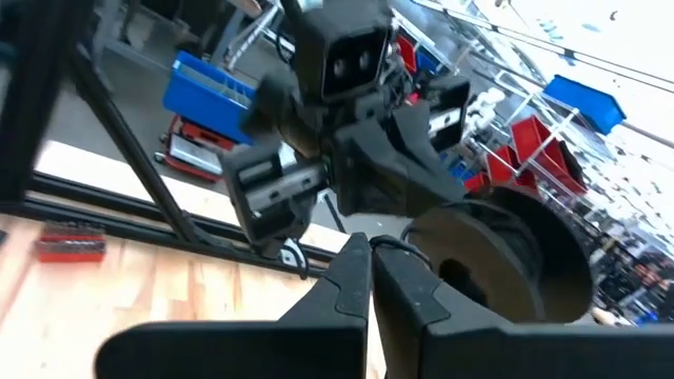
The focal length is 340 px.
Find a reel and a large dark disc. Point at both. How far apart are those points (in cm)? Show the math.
Reel: at (507, 253), depth ≈ 12.5 cm
Large dark disc: at (453, 237), depth ≈ 14.1 cm
Offset across the image ≈ 1.5 cm
Depth offset = 14.1 − 12.5 = 1.6 cm
Total distance = √(offset across the image² + depth offset²) = √(1.5² + 1.6²) = 2.2 cm
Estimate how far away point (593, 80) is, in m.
4.03
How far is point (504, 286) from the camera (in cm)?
12.3
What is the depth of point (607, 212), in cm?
438.6
